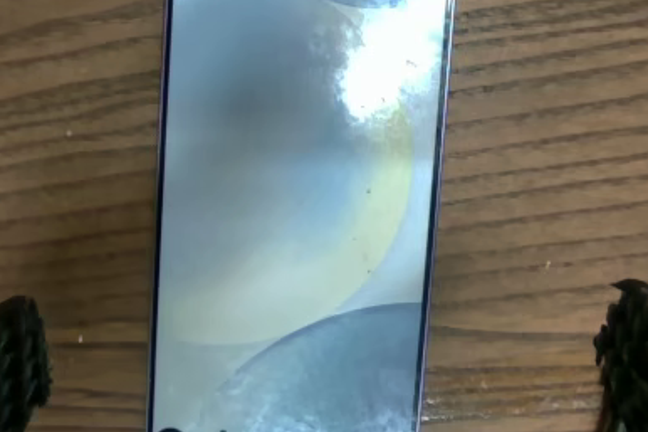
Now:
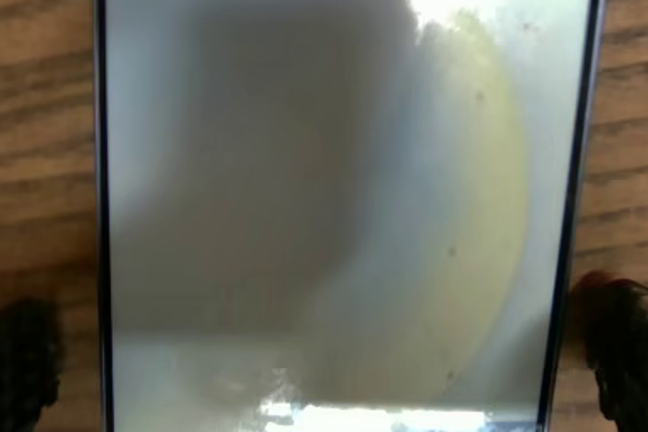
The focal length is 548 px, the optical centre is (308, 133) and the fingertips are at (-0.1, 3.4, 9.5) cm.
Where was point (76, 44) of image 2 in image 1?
[147, 67]
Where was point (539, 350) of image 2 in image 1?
[421, 260]
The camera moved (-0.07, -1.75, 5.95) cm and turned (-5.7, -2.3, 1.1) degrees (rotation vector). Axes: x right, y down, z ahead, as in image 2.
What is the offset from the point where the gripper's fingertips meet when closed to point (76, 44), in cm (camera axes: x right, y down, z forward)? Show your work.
In image 1: (147, 67)
Lens distortion: small
With the camera's turn undone = (147, 67) rotated by (5.7, 2.3, -1.1) degrees = (166, 15)
Parallax in x = 166 - 76 = 90 px
Pixels from centre = 166 - 308 = -142 px
Depth = (focal length * move right - pixels from centre * move ahead) / parallax = (548 * (-0.07) - (-142) * 5.95) / 90 = (-38.36 - (-844.9)) / 90 = 806.54 / 90 = 9.0 cm
Right of the camera = (x - centre x) * depth / focal length = (76 - 308) * 9.0 / 548 = -3.8 cm
Down from the camera = (y - centre y) * depth / focal length = (44 - 133) * 9.0 / 548 = -1.5 cm
From the fingertips = (right, down, depth) - fingertips = (-3.8, -1.5, 9.0) - (-0.1, 3.4, 9.5) = (-3.7, -4.9, -0.5) cm
Between the fingers? no
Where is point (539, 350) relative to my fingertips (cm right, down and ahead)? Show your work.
In image 1: (421, 260)
Lens distortion: small
With the camera's turn undone = (421, 260) rotated by (5.7, 2.3, -1.1) degrees = (444, 202)
Parallax in y = 202 - 350 = -148 px
Pixels from centre = 202 - 133 = 69 px
Depth = (focal length * move down - pixels from centre * move ahead) / parallax = (548 * (-1.75) - 69 * 5.95) / (-148) = (-959 - 410.55) / (-148) = -1369.55 / (-148) = 9.3 cm
Right of the camera = (x - centre x) * depth / focal length = (539 - 308) * 9.3 / 548 = 3.9 cm
Down from the camera = (y - centre y) * depth / focal length = (350 - 133) * 9.3 / 548 = 3.7 cm
From the fingertips = (right, down, depth) - fingertips = (3.9, 3.7, 9.3) - (-0.1, 3.4, 9.5) = (4.0, 0.3, -0.2) cm
Between the fingers? maybe
